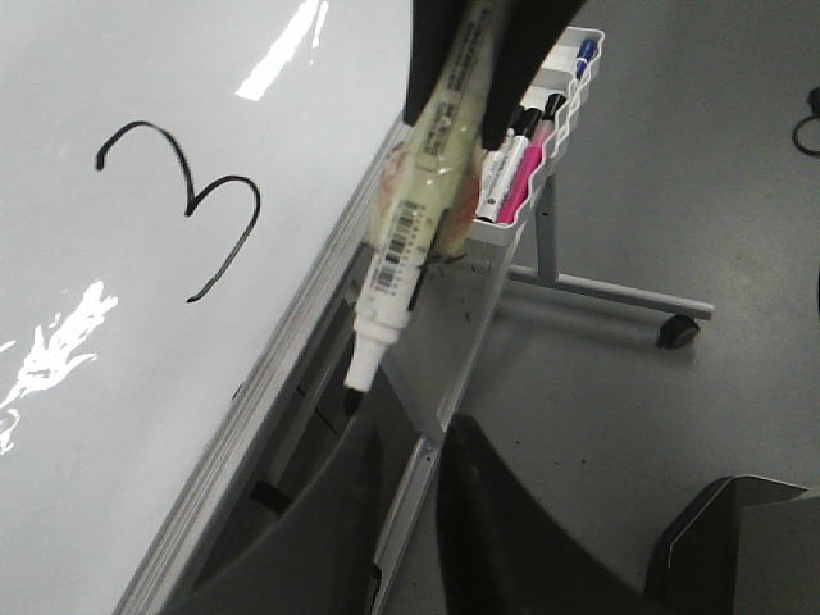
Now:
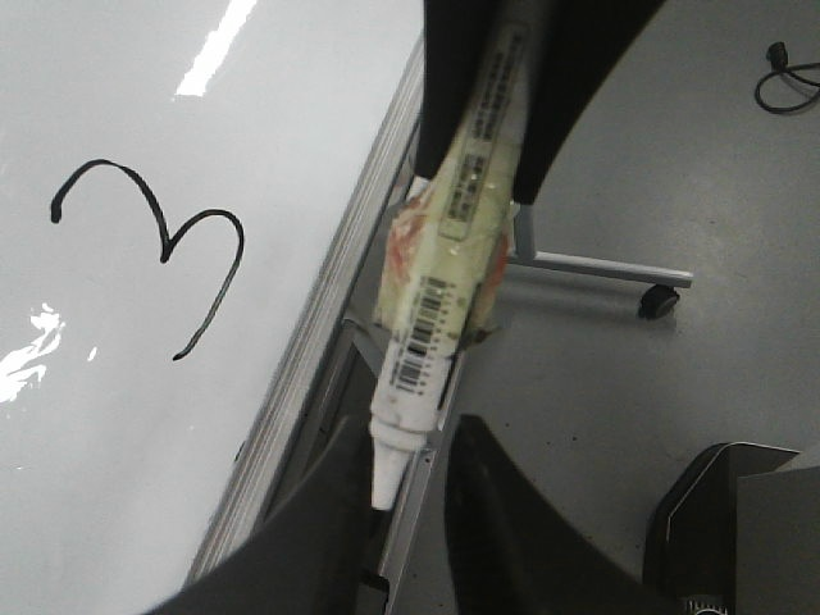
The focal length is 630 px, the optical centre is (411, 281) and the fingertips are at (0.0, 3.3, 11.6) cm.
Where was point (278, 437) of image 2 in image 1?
[273, 384]
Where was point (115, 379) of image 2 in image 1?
[134, 313]
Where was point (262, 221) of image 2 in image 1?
[278, 191]
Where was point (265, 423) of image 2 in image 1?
[263, 369]
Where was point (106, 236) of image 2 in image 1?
[141, 187]
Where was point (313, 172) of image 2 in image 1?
[329, 155]
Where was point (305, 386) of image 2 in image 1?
[302, 341]
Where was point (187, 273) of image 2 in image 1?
[207, 228]
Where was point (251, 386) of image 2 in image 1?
[254, 335]
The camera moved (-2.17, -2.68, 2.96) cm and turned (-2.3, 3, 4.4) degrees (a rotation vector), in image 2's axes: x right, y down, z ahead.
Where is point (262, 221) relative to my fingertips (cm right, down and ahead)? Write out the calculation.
Same point in image 1: (278, 191)
Lens distortion: small
Without the rotation = (278, 191) rotated by (2.3, -3, -4.4) degrees = (235, 176)
Shift in y = 176 − 221 = -45 px
Pixels from centre = 176 − 281 = -105 px
Depth = (focal length × move down − pixels from centre × move ahead) ÷ shift = (630 × (-2.68) − (-105) × 2.96) ÷ (-45) = (-1688.4 − (-310.8)) ÷ (-45) = -1377.6 ÷ (-45) = 30.6 cm
Right of the camera = (x − centre x) × depth ÷ focal length = (262 − 411) × 30.6 ÷ 630 = -7.2 cm
Down from the camera = (y − centre y) × depth ÷ focal length = (221 − 281) × 30.6 ÷ 630 = -2.9 cm
From the fingertips = (right, down, depth) − fingertips = (-7.2, -2.9, 30.6) − (0.0, 3.3, 11.6) = (-7.2, -6.2, 19.0) cm
Would closing now pinch that exact spot? no
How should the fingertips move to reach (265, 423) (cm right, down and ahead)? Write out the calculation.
Same point in image 1: (263, 369)
Lens distortion: small
Without the rotation = (263, 369) rotated by (2.3, -3, -4.4) degrees = (235, 357)
Shift in y = 357 − 423 = -66 px
Pixels from centre = 357 − 281 = 76 px
Depth = (focal length × move down − pixels from centre × move ahead) ÷ shift = (630 × (-2.68) − 76 × 2.96) ÷ (-66) = (-1688.4 − 224.96) ÷ (-66) = -1913.36 ÷ (-66) = 29.0 cm
Right of the camera = (x − centre x) × depth ÷ focal length = (265 − 411) × 29.0 ÷ 630 = -6.7 cm
Down from the camera = (y − centre y) × depth ÷ focal length = (423 − 281) × 29.0 ÷ 630 = 6.5 cm
From the fingertips = (right, down, depth) − fingertips = (-6.7, 6.5, 29.0) − (0.0, 3.3, 11.6) = (-6.7, 3.2, 17.4) cm
Would closing now pinch that exact spot? no
